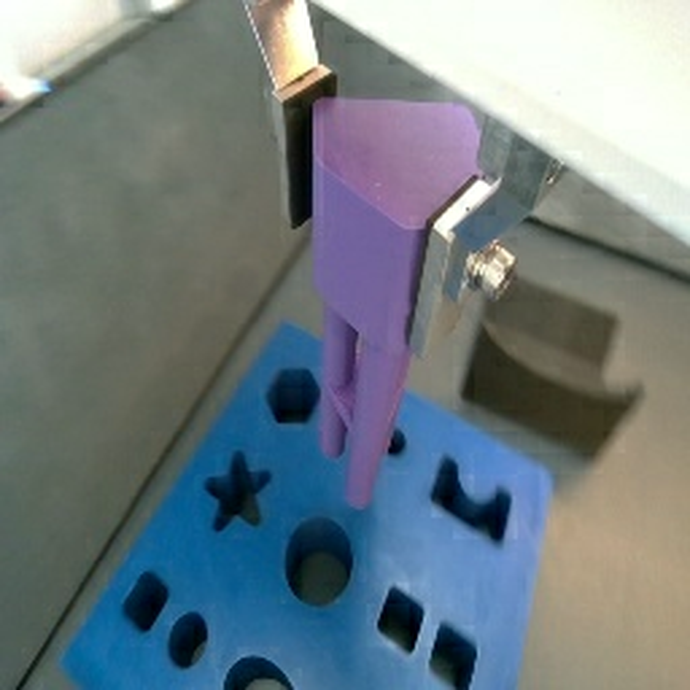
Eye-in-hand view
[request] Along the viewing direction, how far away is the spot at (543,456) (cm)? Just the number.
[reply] 35.8
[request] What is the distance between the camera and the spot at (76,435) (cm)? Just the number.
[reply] 30.6
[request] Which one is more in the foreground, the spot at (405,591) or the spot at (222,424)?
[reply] spot at (405,591)
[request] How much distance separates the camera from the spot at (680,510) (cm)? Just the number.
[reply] 33.4
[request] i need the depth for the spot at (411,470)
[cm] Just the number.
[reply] 29.5
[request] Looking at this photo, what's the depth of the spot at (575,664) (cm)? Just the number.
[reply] 28.1
